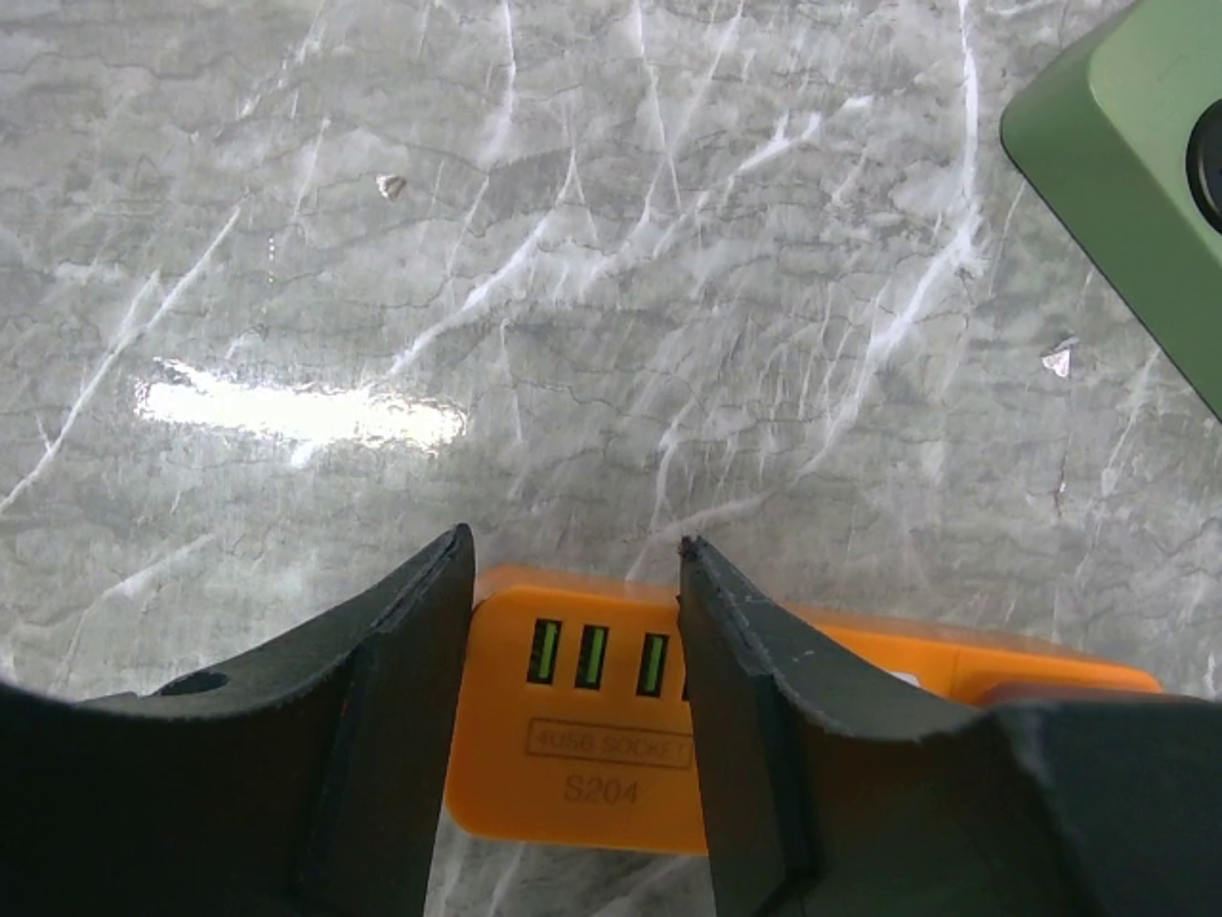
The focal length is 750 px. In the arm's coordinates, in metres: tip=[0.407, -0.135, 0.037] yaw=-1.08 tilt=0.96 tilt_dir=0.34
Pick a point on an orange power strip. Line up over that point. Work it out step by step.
Orange power strip: pixel (575, 753)
Spot straight below the gripper: (560, 545)
Offset right in the image ≈ 0.000 m
Offset up in the image ≈ -0.038 m
Image right, in the arm's axes = (cos(yaw), sin(yaw)) = (cos(-1.08), sin(-1.08)) = (0.471, -0.882)
Image up, in the arm's axes = (-sin(yaw), cos(yaw)) = (0.882, 0.471)
Move = offset right × image right + offset up × image up = 0.000 × (0.471, -0.882) + (-0.038) × (0.882, 0.471) = (-0.034, -0.018) m
Goal = tip + move = (0.407, -0.135) + (-0.034, -0.018) = (0.373, -0.153) m
Length of the move = √((-0.034)² + (-0.018)²) = 0.038 m
Lined up before the move (within 0.02 m)? 0.038 ≥ 0.02, so no
